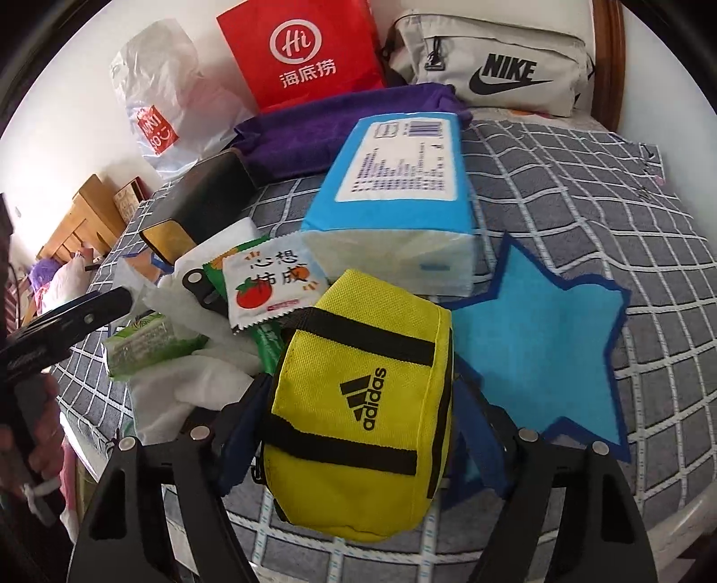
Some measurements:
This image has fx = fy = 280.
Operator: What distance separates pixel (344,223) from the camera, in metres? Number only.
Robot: 0.133
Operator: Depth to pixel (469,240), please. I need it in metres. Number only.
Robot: 0.119
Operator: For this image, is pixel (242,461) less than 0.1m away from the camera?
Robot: Yes
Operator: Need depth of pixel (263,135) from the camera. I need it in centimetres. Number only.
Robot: 38.2
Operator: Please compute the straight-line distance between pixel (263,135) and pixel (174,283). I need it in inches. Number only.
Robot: 13.5
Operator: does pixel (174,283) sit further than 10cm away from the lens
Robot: Yes
